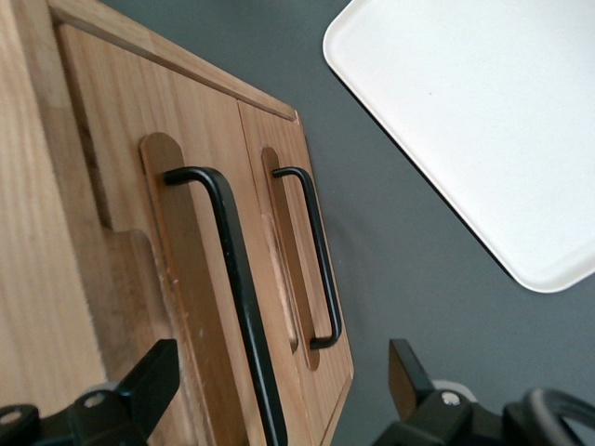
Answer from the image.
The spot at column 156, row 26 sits 47.9 cm from the camera.
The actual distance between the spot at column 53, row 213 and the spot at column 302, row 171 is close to 21.6 cm.
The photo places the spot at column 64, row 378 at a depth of 13.0 cm.
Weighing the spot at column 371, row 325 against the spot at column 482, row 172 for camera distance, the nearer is the spot at column 482, row 172.
